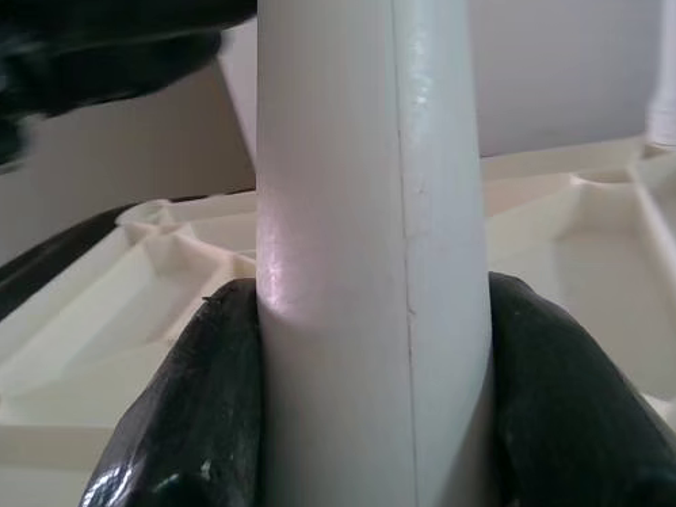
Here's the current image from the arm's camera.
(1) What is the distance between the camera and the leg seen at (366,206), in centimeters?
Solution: It's roughly 7.0 centimeters from the lens.
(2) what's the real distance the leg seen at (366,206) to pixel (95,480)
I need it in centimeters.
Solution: About 4.5 centimeters, straight-line.
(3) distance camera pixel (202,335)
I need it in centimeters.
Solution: 7.1 centimeters or so.
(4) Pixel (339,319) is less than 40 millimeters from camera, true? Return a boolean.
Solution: False
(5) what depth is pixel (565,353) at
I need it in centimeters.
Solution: 6.5 centimeters from the camera.
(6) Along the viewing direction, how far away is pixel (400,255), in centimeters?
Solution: I'd estimate 6.8 centimeters.
